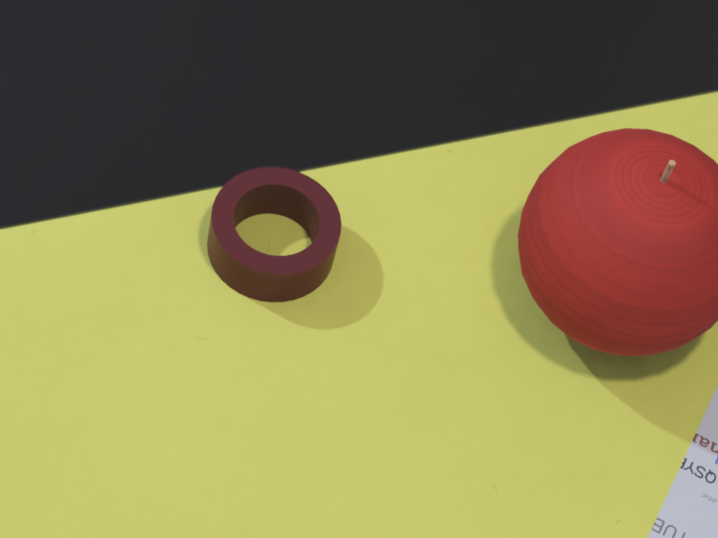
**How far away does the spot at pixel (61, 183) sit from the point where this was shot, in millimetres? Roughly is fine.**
The spot at pixel (61, 183) sits about 1702 mm away.

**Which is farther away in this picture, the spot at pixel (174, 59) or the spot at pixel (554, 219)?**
The spot at pixel (174, 59).

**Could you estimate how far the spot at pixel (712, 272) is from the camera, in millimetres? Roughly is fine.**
That's 616 mm.

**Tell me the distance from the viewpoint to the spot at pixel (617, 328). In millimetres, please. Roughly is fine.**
Estimated at 622 mm.

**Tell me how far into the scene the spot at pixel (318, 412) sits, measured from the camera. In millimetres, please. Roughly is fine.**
The depth is 634 mm.

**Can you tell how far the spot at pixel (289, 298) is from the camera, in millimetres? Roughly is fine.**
Its depth is about 656 mm.

